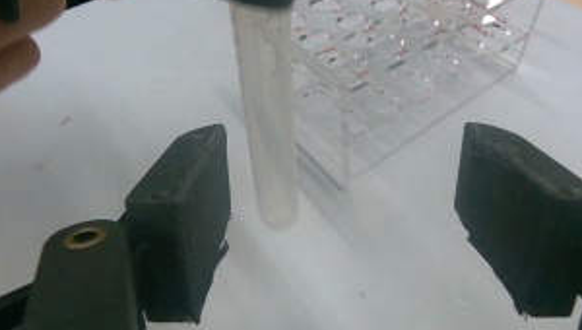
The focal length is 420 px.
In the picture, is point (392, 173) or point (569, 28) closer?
point (392, 173)

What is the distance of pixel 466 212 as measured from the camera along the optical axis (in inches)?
3.92

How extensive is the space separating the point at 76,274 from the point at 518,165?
0.08 meters

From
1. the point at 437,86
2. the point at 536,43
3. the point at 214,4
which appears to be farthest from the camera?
the point at 214,4

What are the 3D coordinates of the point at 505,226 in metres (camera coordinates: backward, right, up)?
(-0.085, 0.045, -0.013)

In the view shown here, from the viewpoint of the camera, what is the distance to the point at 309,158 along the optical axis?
0.828 feet

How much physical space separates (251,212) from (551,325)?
6.02 inches

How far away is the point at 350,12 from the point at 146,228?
0.598 feet

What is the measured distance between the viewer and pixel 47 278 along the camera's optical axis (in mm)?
64

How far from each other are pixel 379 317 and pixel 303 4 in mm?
166

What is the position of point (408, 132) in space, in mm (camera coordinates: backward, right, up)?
(-253, 72, 19)

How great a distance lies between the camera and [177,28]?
354mm

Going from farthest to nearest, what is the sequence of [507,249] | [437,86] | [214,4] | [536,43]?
[214,4] → [536,43] → [437,86] → [507,249]

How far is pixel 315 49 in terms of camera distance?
0.21 metres

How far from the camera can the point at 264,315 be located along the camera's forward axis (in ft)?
0.65

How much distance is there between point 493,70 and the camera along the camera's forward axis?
0.28 metres

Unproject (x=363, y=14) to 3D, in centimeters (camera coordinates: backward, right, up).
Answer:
(-22.0, 3.9, 7.9)

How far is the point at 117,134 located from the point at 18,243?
8.5cm

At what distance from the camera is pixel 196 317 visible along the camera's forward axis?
82 millimetres

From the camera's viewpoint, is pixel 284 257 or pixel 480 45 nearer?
pixel 284 257

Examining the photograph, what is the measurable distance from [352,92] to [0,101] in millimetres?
271

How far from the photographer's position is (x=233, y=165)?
256 mm

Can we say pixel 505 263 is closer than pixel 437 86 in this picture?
Yes
